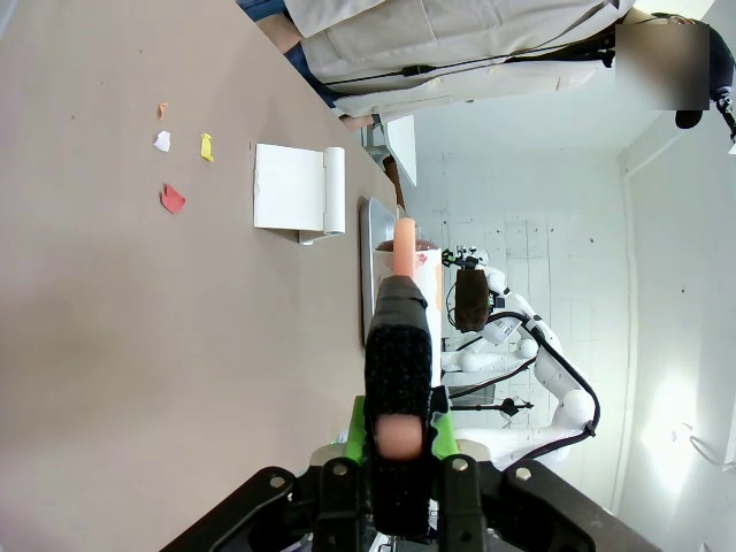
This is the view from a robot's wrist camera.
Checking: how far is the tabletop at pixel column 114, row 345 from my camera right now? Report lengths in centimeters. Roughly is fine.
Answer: Around 26 centimeters
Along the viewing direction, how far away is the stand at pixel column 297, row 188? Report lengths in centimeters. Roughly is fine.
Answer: Around 49 centimeters
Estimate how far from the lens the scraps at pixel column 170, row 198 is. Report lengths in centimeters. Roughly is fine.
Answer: Around 33 centimeters
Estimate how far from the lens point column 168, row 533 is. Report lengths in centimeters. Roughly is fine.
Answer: Around 29 centimeters
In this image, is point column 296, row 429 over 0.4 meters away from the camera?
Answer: Yes
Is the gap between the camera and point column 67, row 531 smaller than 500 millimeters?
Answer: Yes
